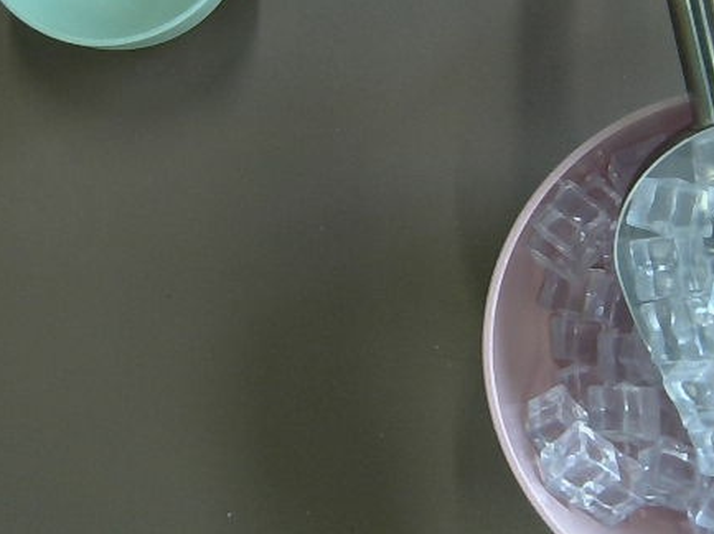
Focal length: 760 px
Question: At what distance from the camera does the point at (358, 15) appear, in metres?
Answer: About 0.392m from the camera.

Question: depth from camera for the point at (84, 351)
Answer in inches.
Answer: 15.8in, roughly.

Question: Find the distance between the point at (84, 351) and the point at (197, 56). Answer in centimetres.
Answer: approx 16.7cm

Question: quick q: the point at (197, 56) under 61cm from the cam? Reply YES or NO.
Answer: YES

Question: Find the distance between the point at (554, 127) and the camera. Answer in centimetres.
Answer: Approximately 38.6cm.

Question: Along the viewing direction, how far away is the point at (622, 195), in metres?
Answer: Its depth is about 0.308m.

